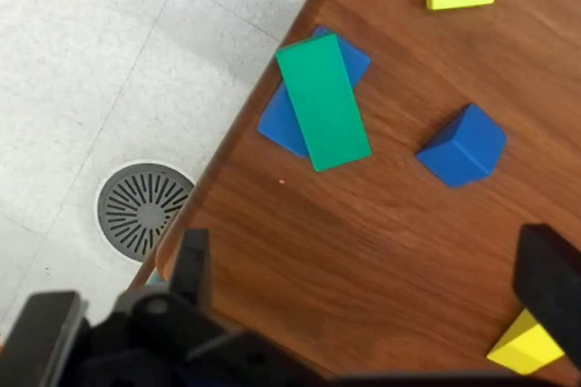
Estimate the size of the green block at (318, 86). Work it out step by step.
Physical size ≈ 5.9 cm
Endpoints: (304, 41), (343, 163)
Size in pixels = √((343 − 304)² + (163 − 41)²) = 128 px
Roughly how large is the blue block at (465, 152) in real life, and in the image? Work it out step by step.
Physical size ≈ 4.0 cm
Endpoints: (439, 178), (495, 123)
Size in pixels = √((495 − 439)² + (178 − 123)²) = 78 px
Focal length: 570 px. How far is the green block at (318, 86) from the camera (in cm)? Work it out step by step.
Distance from the camera = focal length × physical size / size in pixels = 570 × 5.9 / 128 = 26.3 cm
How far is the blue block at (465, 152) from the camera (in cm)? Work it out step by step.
Distance from the camera = focal length × physical size / size in pixels = 570 × 4.0 / 78 = 29.2 cm
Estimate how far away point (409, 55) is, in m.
0.29
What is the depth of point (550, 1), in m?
0.28
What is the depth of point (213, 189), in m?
0.32
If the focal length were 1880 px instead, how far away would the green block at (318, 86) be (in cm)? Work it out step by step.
Distance from the camera = focal length × physical size / size in pixels = 1880 × 5.9 / 128 = 86.7 cm
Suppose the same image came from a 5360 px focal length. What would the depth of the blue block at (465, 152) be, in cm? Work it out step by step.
Distance from the camera = focal length × physical size / size in pixels = 5360 × 4.0 / 78 = 274.9 cm
